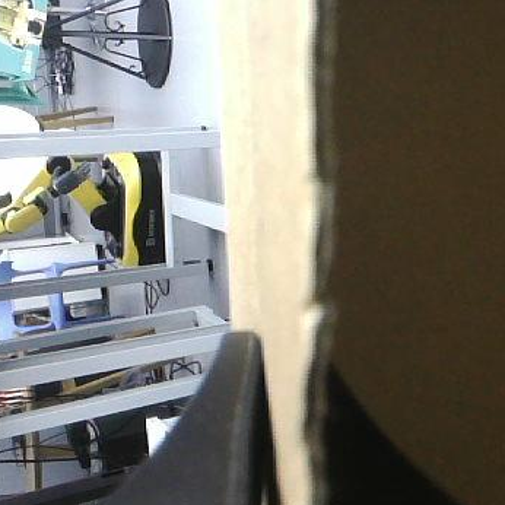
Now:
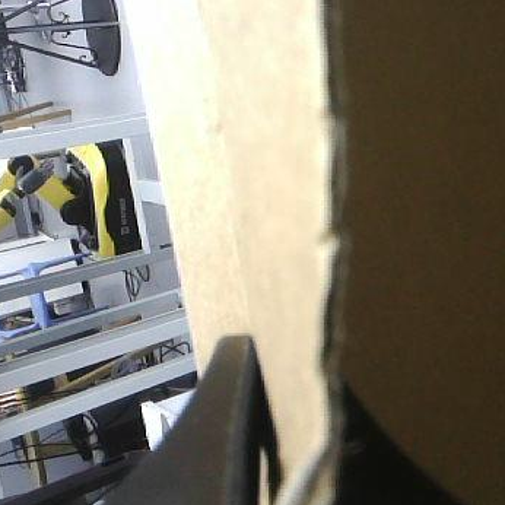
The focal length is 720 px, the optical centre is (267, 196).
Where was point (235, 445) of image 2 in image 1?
on the gripper
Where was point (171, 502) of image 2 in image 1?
on the gripper
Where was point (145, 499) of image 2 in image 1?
on the gripper
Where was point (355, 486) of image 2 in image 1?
on the gripper
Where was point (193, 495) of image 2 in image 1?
on the gripper
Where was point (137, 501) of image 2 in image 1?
on the gripper
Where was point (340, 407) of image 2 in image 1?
on the gripper
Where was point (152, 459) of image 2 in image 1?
on the gripper
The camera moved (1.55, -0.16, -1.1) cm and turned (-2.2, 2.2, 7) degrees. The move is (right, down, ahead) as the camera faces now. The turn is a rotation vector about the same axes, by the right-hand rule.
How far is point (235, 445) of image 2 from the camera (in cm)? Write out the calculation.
In image 1: it moves with the camera, so can't triangulate
Depth ≈ 8.2 cm
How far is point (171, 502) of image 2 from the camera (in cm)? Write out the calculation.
In image 1: it moves with the camera, so can't triangulate
Depth ≈ 7.1 cm
